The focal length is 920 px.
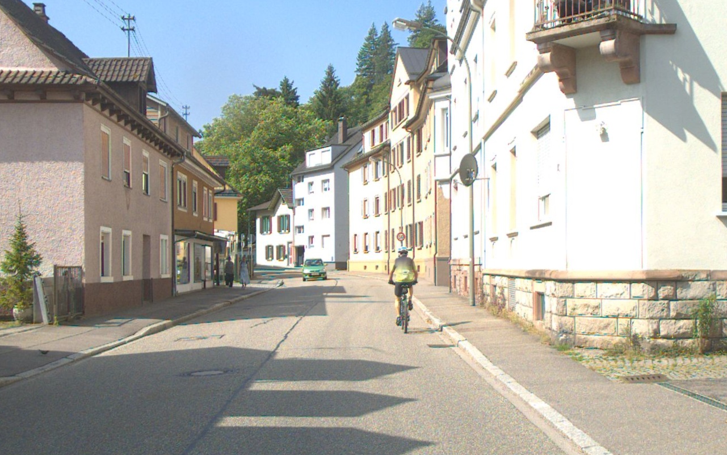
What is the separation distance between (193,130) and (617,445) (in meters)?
38.1

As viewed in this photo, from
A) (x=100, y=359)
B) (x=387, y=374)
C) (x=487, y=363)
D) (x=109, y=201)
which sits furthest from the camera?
(x=109, y=201)

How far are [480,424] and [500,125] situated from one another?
1493cm

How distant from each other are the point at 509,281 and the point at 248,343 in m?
6.91

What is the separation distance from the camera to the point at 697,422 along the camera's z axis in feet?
26.8

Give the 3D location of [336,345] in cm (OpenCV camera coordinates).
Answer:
(-49, 202, 1647)

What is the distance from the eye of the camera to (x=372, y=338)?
18075 mm

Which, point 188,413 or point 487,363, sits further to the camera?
point 487,363

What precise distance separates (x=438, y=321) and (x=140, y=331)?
6.93 m

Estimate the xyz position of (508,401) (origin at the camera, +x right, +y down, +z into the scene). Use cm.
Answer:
(159, 182, 998)

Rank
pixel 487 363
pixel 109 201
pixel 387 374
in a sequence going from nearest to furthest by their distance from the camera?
pixel 387 374 < pixel 487 363 < pixel 109 201

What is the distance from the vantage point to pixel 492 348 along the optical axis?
1504 cm

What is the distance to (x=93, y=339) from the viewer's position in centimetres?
1871

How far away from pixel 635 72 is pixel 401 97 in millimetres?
51488

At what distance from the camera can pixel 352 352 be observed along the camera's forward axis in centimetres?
1517

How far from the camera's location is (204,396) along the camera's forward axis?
10365 mm

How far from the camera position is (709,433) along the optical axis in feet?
25.3

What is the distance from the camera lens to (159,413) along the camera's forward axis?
9.32 m

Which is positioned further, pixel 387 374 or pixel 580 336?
pixel 580 336

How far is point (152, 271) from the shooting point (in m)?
31.7

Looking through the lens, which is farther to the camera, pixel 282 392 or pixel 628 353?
pixel 628 353

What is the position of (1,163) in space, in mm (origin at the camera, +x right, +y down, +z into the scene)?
(-9170, -1530, 23398)

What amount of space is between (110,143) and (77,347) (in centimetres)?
990
